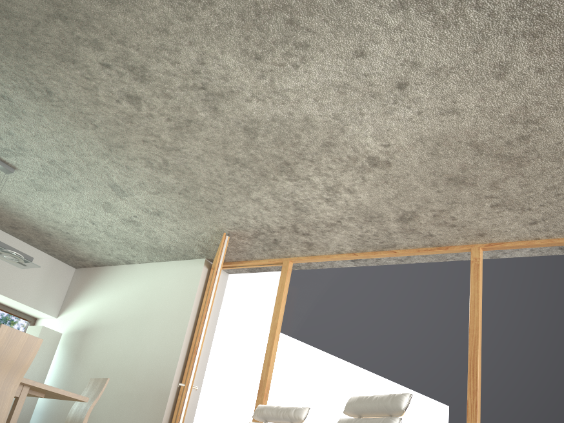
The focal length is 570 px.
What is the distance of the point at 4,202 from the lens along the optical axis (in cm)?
586

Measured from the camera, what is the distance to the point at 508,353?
427cm

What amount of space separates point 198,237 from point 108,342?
1.75 meters

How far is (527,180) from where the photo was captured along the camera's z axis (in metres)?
3.84

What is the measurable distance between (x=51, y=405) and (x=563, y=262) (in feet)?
17.8

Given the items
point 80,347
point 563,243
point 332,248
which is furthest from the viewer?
point 80,347

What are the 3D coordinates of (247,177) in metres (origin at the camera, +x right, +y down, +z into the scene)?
(-0.27, -0.27, 4.49)

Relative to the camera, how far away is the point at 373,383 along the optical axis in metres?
4.71

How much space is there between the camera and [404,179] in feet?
13.5

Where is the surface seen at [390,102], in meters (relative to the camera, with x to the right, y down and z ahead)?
(0.65, -0.65, 3.38)

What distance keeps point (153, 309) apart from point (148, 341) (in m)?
0.35

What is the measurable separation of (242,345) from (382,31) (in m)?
20.2

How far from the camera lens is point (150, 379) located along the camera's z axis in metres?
5.82

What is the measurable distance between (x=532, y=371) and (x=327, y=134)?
2.26 meters

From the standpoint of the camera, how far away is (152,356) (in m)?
5.96

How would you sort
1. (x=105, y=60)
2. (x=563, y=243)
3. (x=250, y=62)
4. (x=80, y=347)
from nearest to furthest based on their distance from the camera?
(x=250, y=62) → (x=105, y=60) → (x=563, y=243) → (x=80, y=347)

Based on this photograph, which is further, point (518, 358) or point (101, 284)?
point (101, 284)

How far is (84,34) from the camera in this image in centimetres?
333

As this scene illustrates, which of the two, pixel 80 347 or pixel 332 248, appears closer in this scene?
pixel 332 248

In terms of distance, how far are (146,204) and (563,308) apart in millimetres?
3569

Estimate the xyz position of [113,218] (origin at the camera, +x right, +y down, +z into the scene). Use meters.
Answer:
(-1.67, 0.07, 5.72)

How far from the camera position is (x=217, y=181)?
4636 mm

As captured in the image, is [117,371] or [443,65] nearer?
[443,65]
